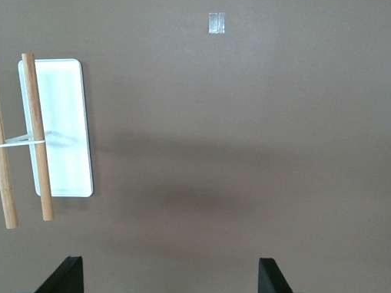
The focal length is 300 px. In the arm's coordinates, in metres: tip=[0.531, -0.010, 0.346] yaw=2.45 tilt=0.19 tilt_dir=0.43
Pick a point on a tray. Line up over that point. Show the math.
Tray: at (58, 130)
Where the gripper would land: (201, 135)
Offset right in the picture ≈ -0.247 m
Offset up in the picture ≈ 0.011 m
Picture right, in the arm's axes = (cos(yaw), sin(yaw)) = (cos(2.45), sin(2.45)) = (-0.770, 0.638)
Picture up, in the arm's axes = (-sin(yaw), cos(yaw)) = (-0.638, -0.770)
Move = offset right · picture right + offset up · picture up = -0.247 · (-0.770, 0.638) + 0.011 · (-0.638, -0.770) = (0.183, -0.166) m
New position = tip + move = (0.531, -0.010) + (0.183, -0.166) = (0.714, -0.176) m
Distance to move = √(0.183² + (-0.166)²) = 0.247 m
Lined up to begin with (within 0.02 m)? 0.247 ≥ 0.02, so no
